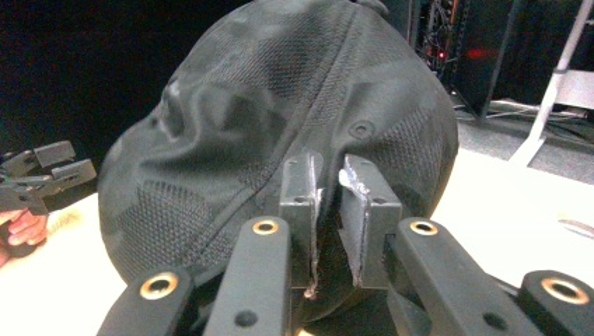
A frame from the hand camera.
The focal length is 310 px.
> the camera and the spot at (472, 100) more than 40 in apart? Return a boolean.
true
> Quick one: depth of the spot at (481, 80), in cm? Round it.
159 cm
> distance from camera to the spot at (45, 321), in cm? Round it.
30 cm
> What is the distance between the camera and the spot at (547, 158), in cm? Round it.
143 cm
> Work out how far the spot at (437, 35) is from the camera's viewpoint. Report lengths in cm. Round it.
176 cm
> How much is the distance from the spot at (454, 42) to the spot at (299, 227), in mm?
2047 mm
